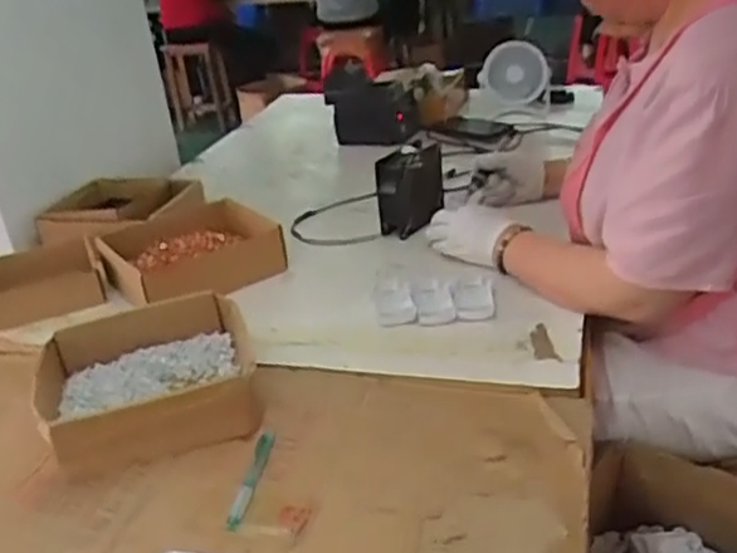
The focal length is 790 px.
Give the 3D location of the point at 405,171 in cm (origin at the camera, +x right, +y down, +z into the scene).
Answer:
(5.0, -14.1, 105.8)

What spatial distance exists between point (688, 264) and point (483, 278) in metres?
0.240

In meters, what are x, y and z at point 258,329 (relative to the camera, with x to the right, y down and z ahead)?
(-0.128, 0.062, 0.916)

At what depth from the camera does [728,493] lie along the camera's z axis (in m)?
0.865

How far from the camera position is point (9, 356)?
0.940 metres

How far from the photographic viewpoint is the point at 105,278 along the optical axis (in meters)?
1.038

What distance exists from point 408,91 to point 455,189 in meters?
0.264

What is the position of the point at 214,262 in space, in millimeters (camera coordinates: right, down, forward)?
(-199, -19, 1014)

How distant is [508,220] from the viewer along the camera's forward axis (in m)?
1.008

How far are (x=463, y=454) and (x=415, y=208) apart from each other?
18.11 inches

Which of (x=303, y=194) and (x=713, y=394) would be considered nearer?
(x=713, y=394)

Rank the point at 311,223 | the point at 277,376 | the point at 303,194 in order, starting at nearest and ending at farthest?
the point at 277,376, the point at 311,223, the point at 303,194

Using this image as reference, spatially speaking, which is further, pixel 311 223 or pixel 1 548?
pixel 311 223

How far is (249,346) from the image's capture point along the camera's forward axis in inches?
34.56

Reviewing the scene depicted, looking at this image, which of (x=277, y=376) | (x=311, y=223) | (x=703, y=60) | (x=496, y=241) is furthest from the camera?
(x=311, y=223)

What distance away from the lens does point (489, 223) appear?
1.007 meters

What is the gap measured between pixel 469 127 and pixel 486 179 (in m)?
0.336

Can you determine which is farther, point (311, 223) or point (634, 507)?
point (311, 223)

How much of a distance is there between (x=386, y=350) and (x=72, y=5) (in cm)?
85.0

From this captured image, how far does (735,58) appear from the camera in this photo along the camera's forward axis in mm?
761

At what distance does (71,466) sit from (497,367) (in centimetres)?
42.7

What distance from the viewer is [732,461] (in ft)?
2.954

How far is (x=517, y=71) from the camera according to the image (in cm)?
143.0
